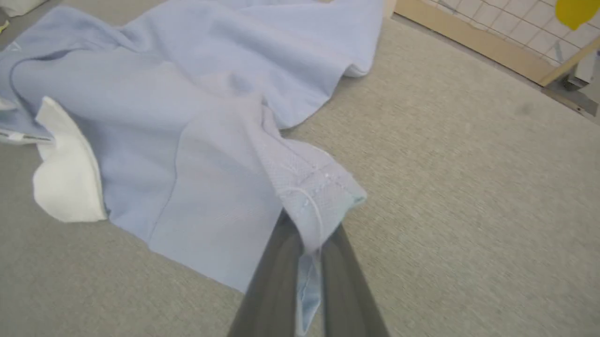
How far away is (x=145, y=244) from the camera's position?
0.178m

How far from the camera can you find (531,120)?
190 millimetres

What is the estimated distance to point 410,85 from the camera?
205mm

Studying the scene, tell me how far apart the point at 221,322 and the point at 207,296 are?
0.019 meters

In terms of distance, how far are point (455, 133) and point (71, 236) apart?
1.080 ft

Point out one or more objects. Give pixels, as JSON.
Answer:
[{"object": "garment", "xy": [187, 141]}]

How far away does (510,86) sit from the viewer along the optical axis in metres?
0.201

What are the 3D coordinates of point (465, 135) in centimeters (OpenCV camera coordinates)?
(13.6, -2.8, 18.8)

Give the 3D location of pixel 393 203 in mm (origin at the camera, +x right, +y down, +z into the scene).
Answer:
(70, 26, 173)

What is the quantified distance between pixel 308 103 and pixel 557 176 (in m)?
0.209

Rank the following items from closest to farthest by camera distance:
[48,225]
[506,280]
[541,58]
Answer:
[506,280]
[48,225]
[541,58]

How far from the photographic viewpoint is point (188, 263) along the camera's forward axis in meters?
0.170

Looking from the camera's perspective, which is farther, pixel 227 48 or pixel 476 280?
pixel 227 48

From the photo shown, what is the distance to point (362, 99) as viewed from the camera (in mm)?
203

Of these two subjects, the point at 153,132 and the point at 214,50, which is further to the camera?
the point at 214,50

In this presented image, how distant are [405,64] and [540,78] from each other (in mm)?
589

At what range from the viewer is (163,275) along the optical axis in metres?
0.169

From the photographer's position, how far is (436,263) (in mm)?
159
